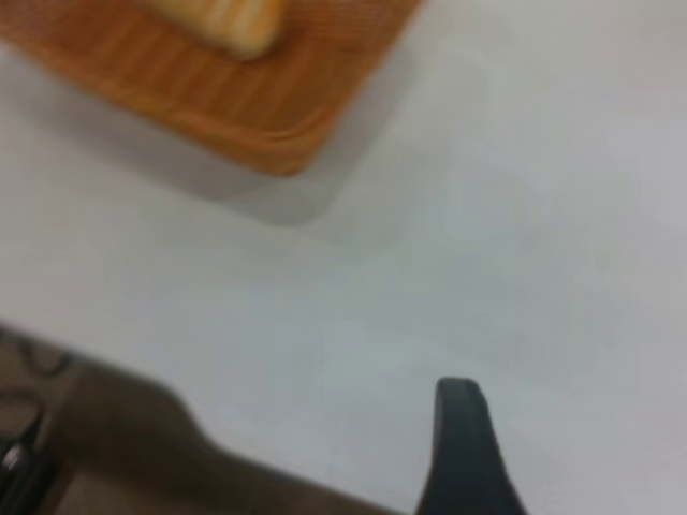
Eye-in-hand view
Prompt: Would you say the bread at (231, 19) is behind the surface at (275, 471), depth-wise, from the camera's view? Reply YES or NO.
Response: YES

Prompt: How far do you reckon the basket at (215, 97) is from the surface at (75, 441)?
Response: 0.92 meters

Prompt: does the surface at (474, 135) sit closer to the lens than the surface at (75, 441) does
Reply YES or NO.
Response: YES

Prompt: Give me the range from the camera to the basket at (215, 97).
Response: 0.50 meters

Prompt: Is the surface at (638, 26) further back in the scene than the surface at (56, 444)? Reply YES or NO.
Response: NO

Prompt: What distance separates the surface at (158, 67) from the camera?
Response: 0.51 meters

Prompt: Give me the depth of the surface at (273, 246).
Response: 0.45 meters

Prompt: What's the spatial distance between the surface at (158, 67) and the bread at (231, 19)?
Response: 0.07 meters

